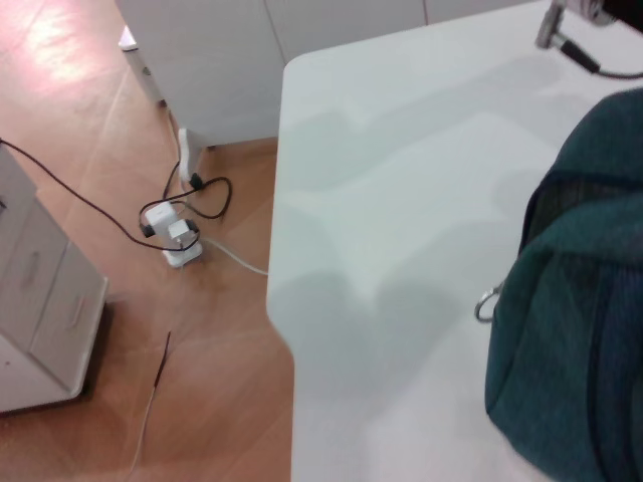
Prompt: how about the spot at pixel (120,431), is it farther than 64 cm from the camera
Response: Yes

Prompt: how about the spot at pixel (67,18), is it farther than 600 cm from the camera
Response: No

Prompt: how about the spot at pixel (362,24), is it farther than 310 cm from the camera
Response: No

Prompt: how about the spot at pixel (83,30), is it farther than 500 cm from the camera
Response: No

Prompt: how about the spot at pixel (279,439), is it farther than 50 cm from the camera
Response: Yes

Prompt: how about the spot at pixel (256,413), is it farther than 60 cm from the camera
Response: Yes

